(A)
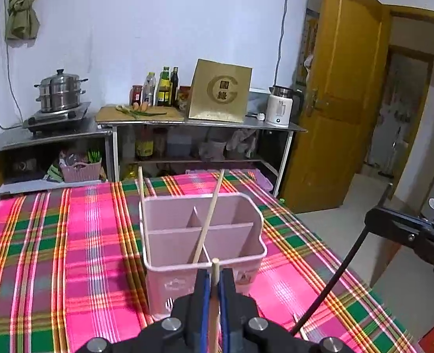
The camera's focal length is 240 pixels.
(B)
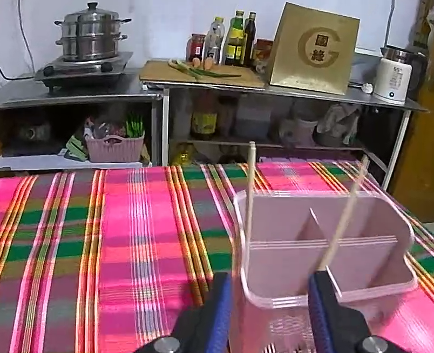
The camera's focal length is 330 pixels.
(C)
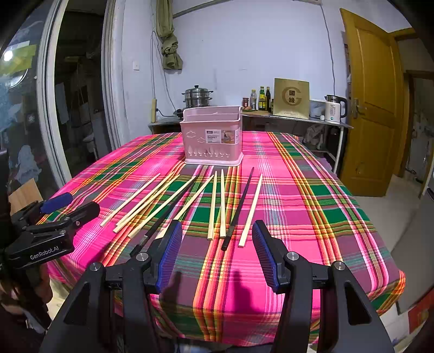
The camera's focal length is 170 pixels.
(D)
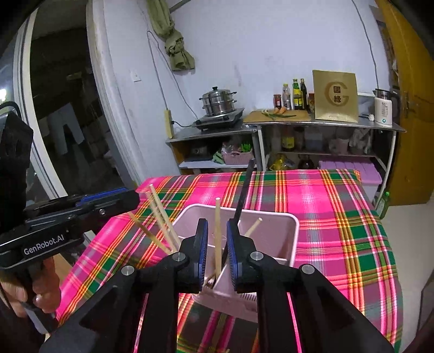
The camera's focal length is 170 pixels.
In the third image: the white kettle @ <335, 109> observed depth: 3 feet
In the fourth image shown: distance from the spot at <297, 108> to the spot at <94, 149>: 10 feet
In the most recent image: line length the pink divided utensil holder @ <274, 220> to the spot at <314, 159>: 4 feet
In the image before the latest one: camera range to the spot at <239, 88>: 5 feet
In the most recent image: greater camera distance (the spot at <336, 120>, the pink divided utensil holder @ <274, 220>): the spot at <336, 120>
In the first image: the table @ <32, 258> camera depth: 1 foot
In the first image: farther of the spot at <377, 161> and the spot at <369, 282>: the spot at <377, 161>
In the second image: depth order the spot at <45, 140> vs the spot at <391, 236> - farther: the spot at <45, 140>
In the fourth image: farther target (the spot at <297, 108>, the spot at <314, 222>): the spot at <297, 108>
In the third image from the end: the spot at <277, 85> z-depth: 4 feet
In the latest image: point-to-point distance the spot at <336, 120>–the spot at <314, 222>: 3 feet
